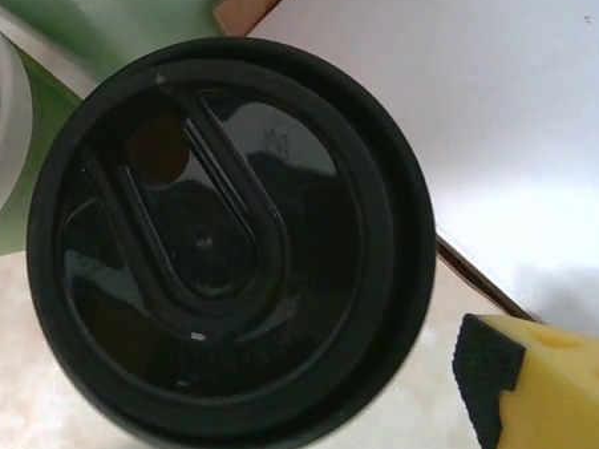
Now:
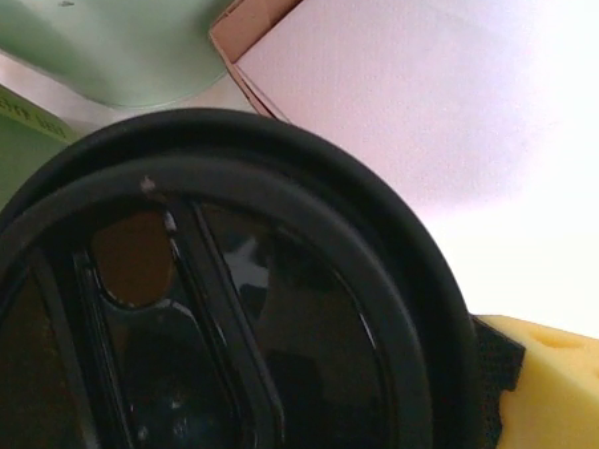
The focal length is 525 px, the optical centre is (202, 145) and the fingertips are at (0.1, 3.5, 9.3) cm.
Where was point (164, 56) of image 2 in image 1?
[174, 35]
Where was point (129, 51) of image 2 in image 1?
[147, 31]
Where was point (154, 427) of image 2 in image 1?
[192, 265]
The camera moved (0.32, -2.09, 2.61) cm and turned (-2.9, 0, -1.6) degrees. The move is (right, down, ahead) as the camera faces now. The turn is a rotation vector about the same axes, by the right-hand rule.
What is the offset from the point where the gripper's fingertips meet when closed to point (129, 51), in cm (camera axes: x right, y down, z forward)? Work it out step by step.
Same point in image 1: (147, 31)
Lens distortion: small
With the camera's turn undone = (147, 31) rotated by (2.9, 0, 1.6) degrees = (150, 1)
Parallax in y = 1 - 51 = -50 px
Pixels from centre = 1 - 145 = -144 px
Depth = (focal length * move down - pixels from centre * move ahead) / parallax = (525 * (-2.09) - (-144) * 2.61) / (-50) = (-1097.25 - (-375.84)) / (-50) = -721.41 / (-50) = 14.4 cm
Right of the camera = (x - centre x) * depth / focal length = (129 - 202) * 14.4 / 525 = -2.0 cm
Down from the camera = (y - centre y) * depth / focal length = (51 - 145) * 14.4 / 525 = -2.6 cm
From the fingertips = (right, down, depth) - fingertips = (-2.0, -2.6, 14.4) - (0.1, 3.5, 9.3) = (-2.1, -6.1, 5.1) cm
Between the fingers? no
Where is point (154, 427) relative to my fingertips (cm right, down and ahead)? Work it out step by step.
Same point in image 1: (192, 265)
Lens distortion: small
With the camera's turn undone = (192, 265) rotated by (2.9, 0, 1.6) degrees = (189, 237)
Parallax in y = 237 - 427 = -190 px
Pixels from centre = 237 - 145 = 92 px
Depth = (focal length * move down - pixels from centre * move ahead) / parallax = (525 * (-2.09) - 92 * 2.61) / (-190) = (-1097.25 - 240.12) / (-190) = -1337.37 / (-190) = 7.0 cm
Right of the camera = (x - centre x) * depth / focal length = (154 - 202) * 7.0 / 525 = -0.6 cm
Down from the camera = (y - centre y) * depth / focal length = (427 - 145) * 7.0 / 525 = 3.8 cm
From the fingertips = (right, down, depth) - fingertips = (-0.6, 3.8, 7.0) - (0.1, 3.5, 9.3) = (-0.7, 0.3, -2.3) cm
Between the fingers? yes
